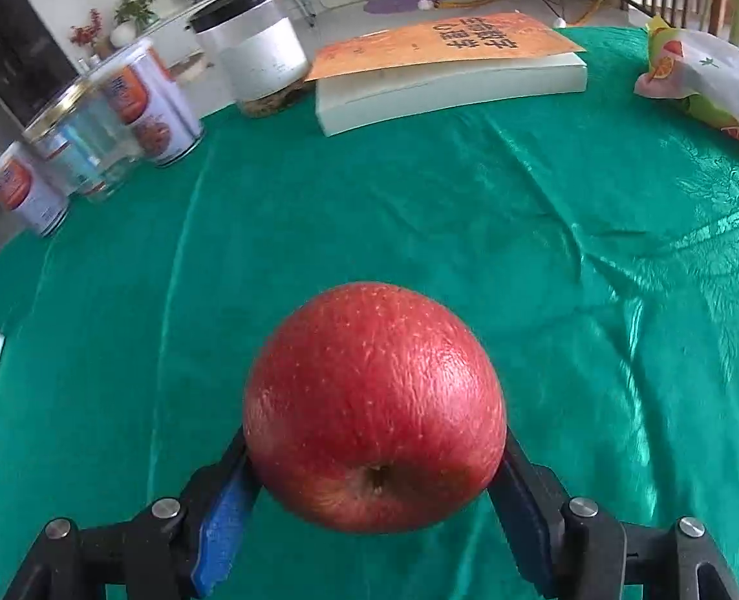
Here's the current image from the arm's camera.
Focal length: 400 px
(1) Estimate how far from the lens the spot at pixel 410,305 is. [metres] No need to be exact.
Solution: 0.08 m
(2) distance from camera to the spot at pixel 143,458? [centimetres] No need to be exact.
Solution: 18 cm
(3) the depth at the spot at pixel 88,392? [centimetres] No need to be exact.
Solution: 22 cm
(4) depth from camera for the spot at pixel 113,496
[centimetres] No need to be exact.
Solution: 17 cm
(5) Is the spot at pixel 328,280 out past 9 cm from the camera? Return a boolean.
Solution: true
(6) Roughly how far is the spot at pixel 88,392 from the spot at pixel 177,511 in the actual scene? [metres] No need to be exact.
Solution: 0.22 m
